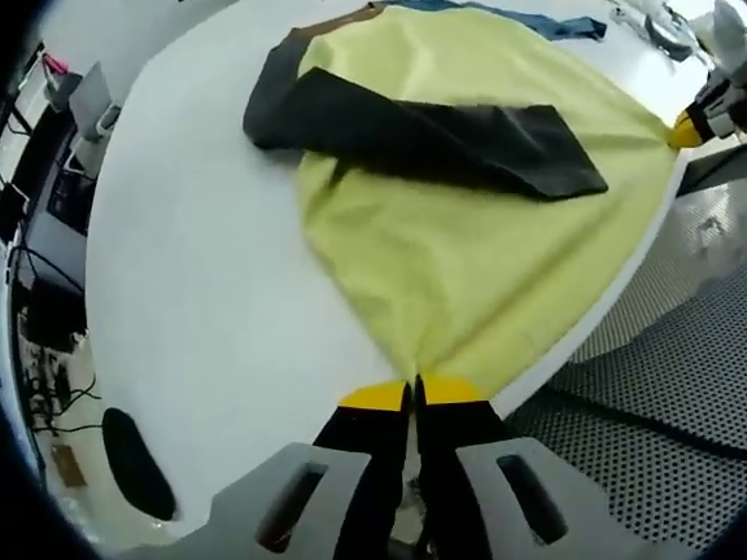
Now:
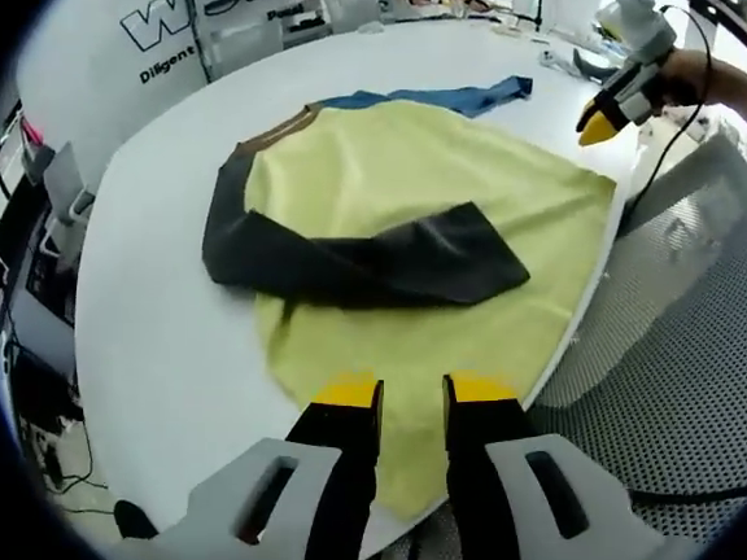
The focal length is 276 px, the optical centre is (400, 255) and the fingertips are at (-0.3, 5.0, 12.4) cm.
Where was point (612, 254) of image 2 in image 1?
[671, 209]
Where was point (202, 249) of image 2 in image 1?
[245, 117]
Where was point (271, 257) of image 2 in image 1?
[332, 114]
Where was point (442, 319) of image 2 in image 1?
[512, 209]
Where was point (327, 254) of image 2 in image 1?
[406, 110]
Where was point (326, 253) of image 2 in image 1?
[405, 109]
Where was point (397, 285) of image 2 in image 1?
[480, 157]
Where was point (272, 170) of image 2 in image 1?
[333, 48]
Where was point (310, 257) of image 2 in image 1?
[379, 112]
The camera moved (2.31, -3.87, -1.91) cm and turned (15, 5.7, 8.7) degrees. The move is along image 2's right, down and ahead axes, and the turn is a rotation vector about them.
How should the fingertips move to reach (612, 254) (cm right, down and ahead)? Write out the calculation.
Match in image 1: (671, 209)
Lens distortion: too large to triangulate
Estimated depth ≈ 21.1 cm
Right of the camera ≈ 20.7 cm
Down from the camera ≈ 0.0 cm
From the fingertips = (right, down, depth) - fingertips = (20.7, 0.0, 21.1) - (-0.3, 5.0, 12.4) = (21.0, -5.0, 8.7) cm
Between the fingers? no
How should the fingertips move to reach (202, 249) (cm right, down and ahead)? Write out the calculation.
Match in image 1: (245, 117)
Lens distortion: too large to triangulate
Estimated depth ≈ 20.9 cm
Right of the camera ≈ -18.5 cm
Down from the camera ≈ -0.5 cm
From the fingertips = (right, down, depth) - fingertips = (-18.5, -0.5, 20.9) - (-0.3, 5.0, 12.4) = (-18.2, -5.5, 8.5) cm
Between the fingers? no
